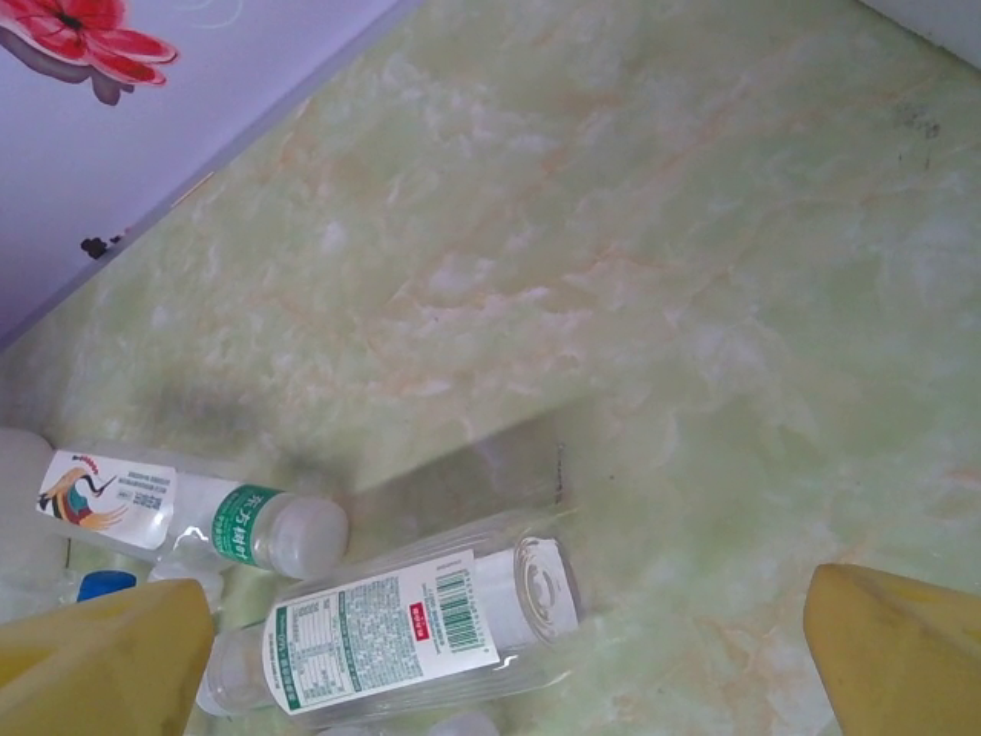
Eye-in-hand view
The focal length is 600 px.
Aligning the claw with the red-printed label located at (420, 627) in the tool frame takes 2.8 cm to the left and 9.8 cm down.
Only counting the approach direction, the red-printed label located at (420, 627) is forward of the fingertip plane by 8.2 cm.
